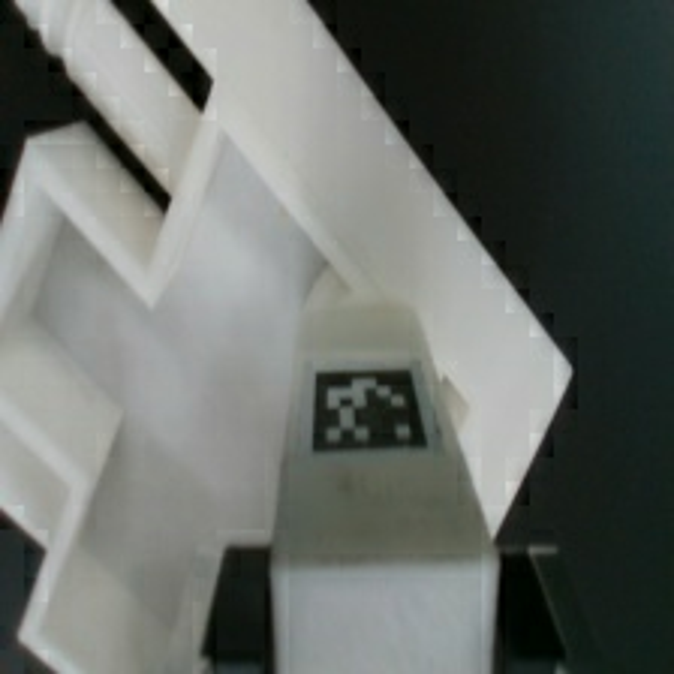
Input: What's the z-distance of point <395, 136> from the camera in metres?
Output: around 0.113 metres
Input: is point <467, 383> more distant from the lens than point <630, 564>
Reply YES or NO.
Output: NO
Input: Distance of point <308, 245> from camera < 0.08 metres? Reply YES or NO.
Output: NO
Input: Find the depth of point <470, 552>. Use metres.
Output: around 0.065 metres
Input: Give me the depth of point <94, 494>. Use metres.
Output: around 0.153 metres
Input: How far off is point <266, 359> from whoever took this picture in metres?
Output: around 0.149 metres
